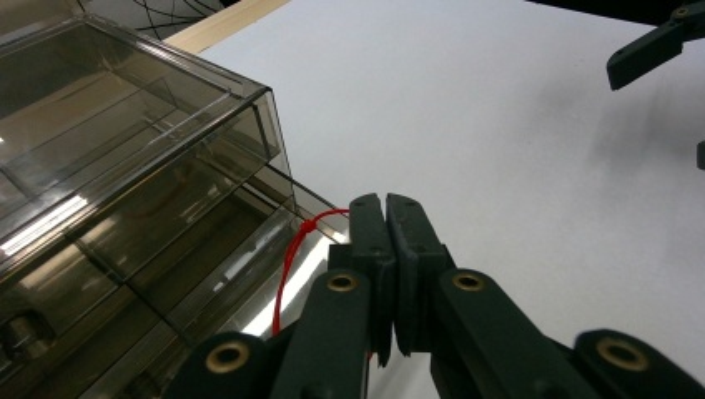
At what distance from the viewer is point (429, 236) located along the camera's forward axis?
8.3cm

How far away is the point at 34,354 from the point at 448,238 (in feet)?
0.61

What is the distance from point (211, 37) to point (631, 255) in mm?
453

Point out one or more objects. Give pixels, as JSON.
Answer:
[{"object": "smoky clear box", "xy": [125, 192]}]

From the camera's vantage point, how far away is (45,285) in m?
0.10

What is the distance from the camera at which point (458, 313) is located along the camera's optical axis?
0.201ft

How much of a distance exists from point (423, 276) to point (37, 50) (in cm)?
21.7

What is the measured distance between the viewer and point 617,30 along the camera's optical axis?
36.5 centimetres

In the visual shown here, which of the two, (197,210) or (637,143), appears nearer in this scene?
(197,210)

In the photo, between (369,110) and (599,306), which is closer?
(599,306)

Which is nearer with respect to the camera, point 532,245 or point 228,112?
point 228,112

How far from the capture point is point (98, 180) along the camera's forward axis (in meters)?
0.11

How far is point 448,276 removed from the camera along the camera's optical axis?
71mm

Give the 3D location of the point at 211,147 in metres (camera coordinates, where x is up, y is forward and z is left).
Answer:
(0.018, 0.125, 0.049)

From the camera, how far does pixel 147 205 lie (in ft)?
0.37

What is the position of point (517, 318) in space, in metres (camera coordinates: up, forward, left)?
(-0.020, 0.059, -0.027)

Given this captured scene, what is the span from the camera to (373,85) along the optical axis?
316 mm

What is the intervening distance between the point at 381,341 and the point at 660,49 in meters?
0.26
